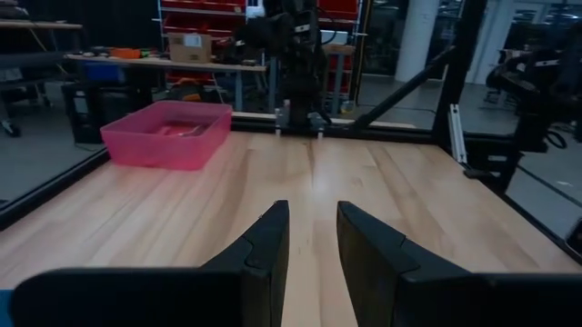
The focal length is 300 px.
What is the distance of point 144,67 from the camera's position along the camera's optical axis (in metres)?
2.849

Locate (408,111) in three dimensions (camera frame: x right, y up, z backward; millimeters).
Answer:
(1364, 651, -3458)

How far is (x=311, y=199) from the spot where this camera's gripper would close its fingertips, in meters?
0.366

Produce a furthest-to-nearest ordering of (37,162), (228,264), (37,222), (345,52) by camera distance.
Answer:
(345,52) > (37,162) > (37,222) > (228,264)

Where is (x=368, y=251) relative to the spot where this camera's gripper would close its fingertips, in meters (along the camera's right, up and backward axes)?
(0.010, -0.003, 0.033)

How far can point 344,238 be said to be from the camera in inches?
3.75

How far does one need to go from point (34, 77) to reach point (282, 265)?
4.352 m

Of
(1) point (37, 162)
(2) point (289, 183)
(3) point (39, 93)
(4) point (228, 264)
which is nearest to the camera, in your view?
(4) point (228, 264)

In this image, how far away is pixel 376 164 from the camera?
2.024ft

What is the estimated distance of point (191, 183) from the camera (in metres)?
0.499

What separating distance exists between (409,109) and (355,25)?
4.032ft

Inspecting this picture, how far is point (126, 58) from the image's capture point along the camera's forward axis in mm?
2662

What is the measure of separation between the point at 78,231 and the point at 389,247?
421 millimetres

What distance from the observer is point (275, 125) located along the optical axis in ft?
2.489

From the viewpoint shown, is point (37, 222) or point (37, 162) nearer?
point (37, 222)

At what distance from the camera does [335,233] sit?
0.398 metres

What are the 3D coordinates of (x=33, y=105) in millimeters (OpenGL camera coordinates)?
(-3236, 756, -3627)

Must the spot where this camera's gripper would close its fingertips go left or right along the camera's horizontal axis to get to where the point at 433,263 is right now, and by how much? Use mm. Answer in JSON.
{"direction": "right", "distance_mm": 20}

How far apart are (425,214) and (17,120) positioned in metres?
4.182

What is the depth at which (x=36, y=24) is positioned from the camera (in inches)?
116.60

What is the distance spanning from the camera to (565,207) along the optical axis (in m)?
2.097

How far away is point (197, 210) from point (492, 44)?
5686mm

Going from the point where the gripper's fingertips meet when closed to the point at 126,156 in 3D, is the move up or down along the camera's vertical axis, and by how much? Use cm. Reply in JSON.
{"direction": "up", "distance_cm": 3.7}

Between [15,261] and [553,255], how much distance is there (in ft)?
2.122

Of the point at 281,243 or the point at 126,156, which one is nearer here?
the point at 281,243

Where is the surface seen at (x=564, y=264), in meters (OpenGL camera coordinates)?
(0.342, -0.124, -0.367)

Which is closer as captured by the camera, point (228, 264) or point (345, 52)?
point (228, 264)
